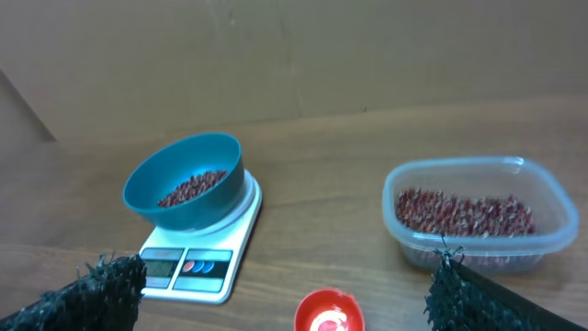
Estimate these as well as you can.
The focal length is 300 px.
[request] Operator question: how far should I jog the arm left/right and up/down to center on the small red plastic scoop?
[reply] Right 3.4 centimetres, down 17.9 centimetres.
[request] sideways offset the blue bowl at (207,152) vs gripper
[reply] Left 13.9 centimetres.
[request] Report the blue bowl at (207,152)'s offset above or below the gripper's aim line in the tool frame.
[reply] Down 11.1 centimetres.
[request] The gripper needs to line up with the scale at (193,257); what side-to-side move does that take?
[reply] Left 12.9 centimetres.
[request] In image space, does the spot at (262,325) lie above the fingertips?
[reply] No.
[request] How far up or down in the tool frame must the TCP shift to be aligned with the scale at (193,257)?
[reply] Down 19.9 centimetres.
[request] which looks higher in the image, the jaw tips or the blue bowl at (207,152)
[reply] The blue bowl at (207,152).
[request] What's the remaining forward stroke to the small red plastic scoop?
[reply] 13.1 centimetres.
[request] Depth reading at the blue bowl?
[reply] 48.3 centimetres.
